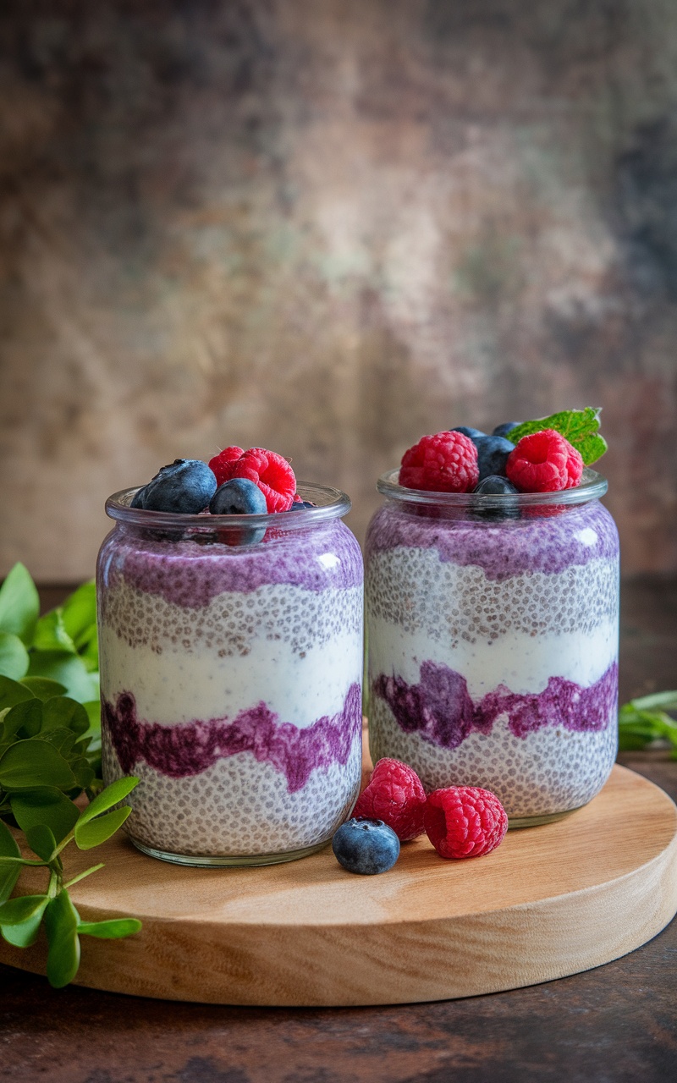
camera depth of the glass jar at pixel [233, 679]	460 mm
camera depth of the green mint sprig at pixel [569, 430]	524 mm
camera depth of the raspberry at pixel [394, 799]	485 mm
